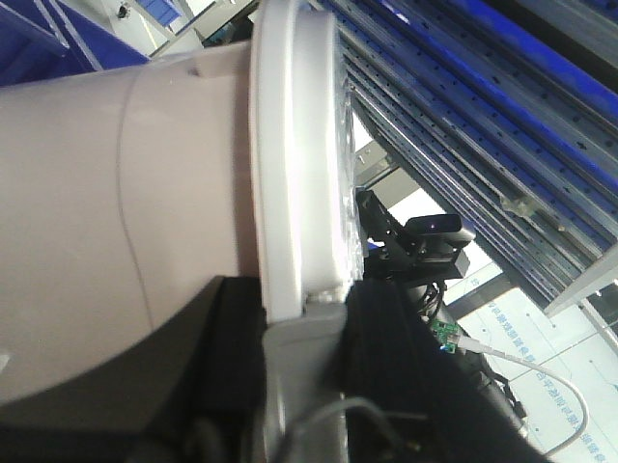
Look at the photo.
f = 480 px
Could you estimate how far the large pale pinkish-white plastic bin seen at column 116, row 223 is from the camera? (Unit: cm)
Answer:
11.3 centimetres
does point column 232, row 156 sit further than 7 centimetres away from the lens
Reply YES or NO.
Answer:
YES
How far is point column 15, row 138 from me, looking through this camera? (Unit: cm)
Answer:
12.2 centimetres
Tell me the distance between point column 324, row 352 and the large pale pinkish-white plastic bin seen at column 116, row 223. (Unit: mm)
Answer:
57 millimetres
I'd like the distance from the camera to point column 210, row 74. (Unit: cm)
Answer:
11.6 centimetres
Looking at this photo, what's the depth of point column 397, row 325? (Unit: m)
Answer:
0.089 metres
